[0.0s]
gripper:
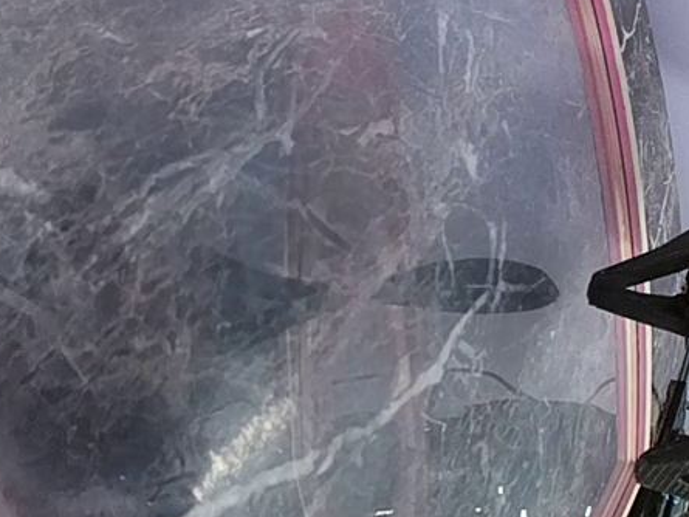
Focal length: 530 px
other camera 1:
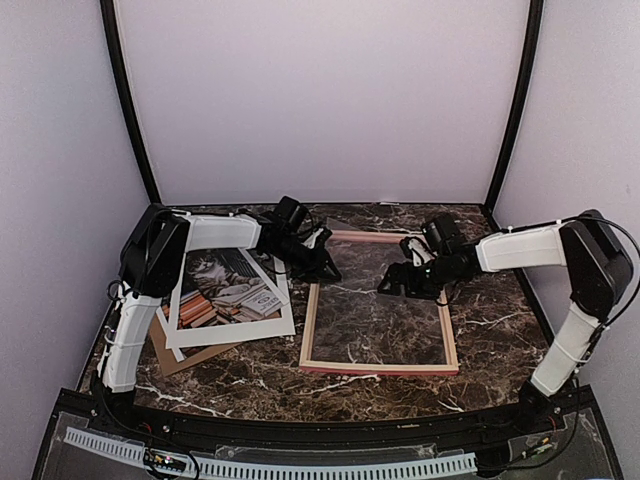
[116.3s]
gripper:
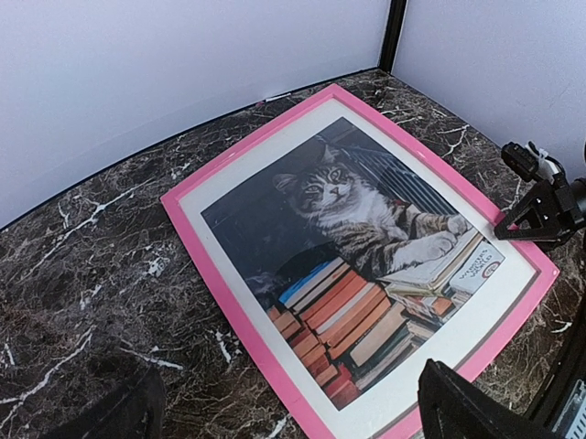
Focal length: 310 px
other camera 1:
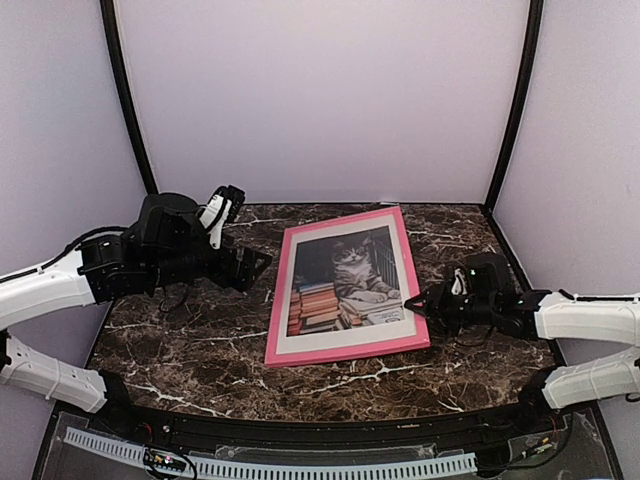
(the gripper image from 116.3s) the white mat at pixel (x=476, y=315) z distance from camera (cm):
28
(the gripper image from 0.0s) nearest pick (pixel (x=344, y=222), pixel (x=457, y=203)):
pixel (x=344, y=222)
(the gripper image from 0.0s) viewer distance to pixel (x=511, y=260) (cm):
19
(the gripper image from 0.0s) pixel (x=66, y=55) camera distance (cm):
8
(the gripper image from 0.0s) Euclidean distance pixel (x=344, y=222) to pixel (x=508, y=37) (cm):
12
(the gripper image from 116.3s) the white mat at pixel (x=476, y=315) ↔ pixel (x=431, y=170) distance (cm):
19
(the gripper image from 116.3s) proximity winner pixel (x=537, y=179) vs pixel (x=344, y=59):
pixel (x=537, y=179)
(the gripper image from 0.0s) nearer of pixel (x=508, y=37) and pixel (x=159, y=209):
pixel (x=159, y=209)
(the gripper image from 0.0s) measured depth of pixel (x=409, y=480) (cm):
15
